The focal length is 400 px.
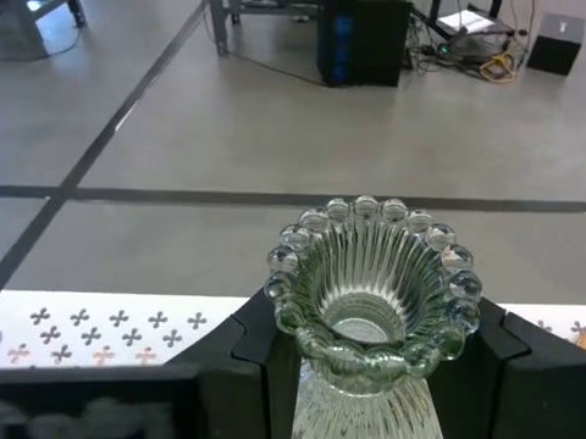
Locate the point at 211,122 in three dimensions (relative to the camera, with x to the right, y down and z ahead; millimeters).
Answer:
(-419, -507, 2099)

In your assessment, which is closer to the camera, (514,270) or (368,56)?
(514,270)

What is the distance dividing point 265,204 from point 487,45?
2.068 m

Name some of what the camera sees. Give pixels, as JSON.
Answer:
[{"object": "clear glass holder", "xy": [368, 293]}]

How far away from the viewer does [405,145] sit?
1925 mm

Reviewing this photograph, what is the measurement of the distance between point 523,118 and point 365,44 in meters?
0.976

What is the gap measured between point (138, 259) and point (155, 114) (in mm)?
1010

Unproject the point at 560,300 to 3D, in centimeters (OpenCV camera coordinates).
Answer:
(92.1, 28.0, 127.1)

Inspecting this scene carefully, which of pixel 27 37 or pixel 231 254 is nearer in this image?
pixel 231 254

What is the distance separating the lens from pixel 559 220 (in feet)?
5.047

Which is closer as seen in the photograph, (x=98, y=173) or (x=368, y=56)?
(x=98, y=173)

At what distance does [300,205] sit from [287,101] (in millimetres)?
849

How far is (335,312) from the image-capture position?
0.095m

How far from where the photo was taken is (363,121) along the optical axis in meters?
2.080

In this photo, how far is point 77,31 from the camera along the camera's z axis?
116.94 inches

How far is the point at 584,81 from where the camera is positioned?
2.391 metres

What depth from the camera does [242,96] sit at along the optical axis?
7.471ft

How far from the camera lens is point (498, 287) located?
1.321m
